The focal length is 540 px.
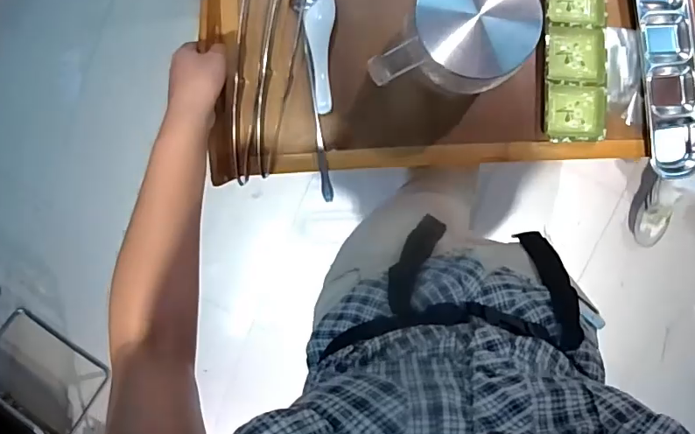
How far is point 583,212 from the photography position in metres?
1.395

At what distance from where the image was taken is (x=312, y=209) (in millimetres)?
1562

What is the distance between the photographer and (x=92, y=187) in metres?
1.702

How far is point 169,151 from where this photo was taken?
1.486 ft

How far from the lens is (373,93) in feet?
1.968

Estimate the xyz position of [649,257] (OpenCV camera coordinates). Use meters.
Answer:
(0.907, 0.136, 1.438)

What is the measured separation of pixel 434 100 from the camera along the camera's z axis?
0.595 meters

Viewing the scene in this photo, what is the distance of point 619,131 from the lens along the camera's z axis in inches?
22.42

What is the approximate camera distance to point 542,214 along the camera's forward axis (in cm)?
140.5

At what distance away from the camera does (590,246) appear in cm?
142.7
